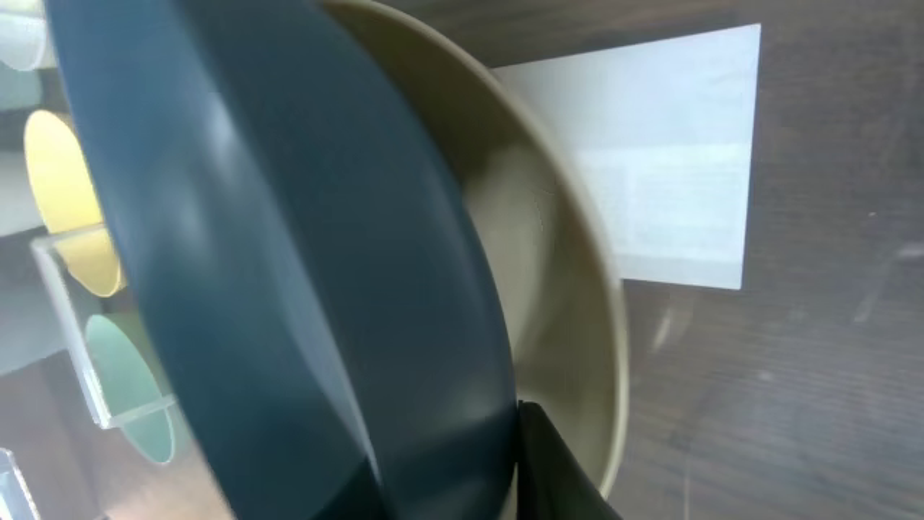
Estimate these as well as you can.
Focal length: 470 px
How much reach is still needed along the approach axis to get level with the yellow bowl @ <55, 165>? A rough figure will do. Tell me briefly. 25 centimeters or so.
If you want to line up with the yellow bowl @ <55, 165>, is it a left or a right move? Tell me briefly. Hmm, left.
